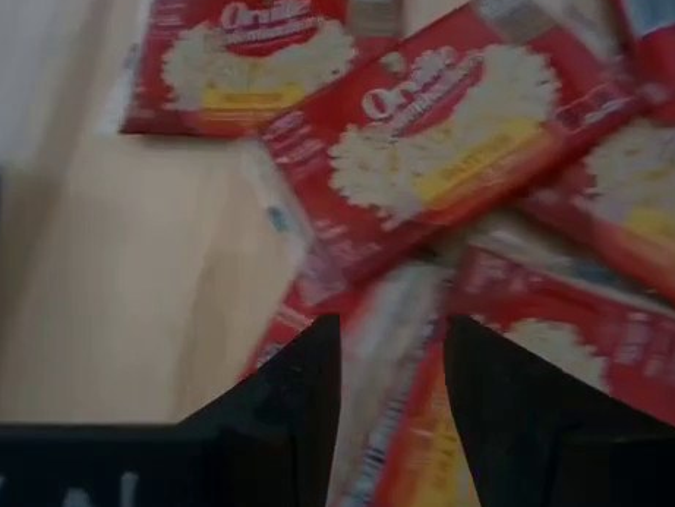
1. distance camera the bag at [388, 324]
8.7 inches.
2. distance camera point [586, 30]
9.1 inches.
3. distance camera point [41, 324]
10.7 inches.
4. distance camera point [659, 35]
8.8 inches.
